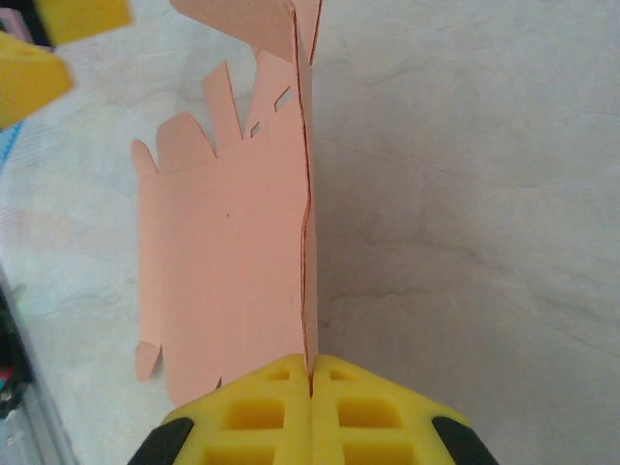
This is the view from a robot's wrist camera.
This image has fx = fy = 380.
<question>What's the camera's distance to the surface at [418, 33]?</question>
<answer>Around 24.5 cm.</answer>
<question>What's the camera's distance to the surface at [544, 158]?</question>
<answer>Around 19.3 cm.</answer>
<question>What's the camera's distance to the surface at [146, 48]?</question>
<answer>Around 43.1 cm.</answer>
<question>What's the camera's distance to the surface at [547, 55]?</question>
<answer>Around 20.1 cm.</answer>
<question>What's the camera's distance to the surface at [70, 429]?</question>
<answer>Around 38.1 cm.</answer>
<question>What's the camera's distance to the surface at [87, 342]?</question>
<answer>Around 39.1 cm.</answer>
